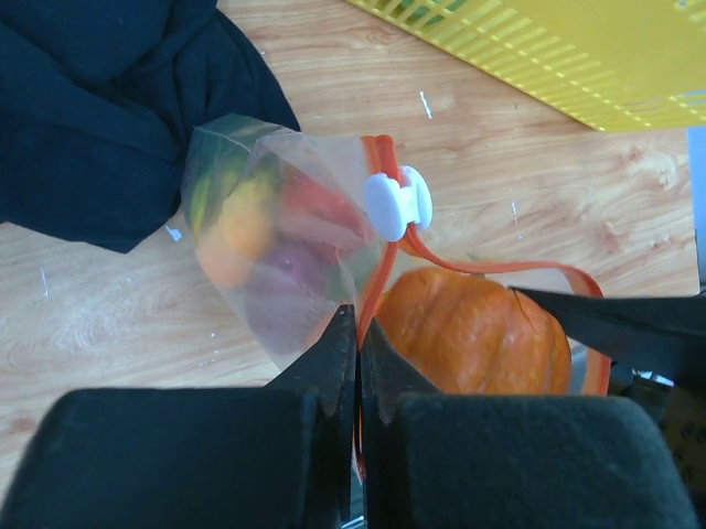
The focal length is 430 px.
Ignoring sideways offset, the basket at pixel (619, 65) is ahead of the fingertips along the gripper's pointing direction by 25.5 centimeters.
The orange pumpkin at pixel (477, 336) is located 4.0 centimeters from the end effector's fingertips.
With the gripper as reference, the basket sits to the right.
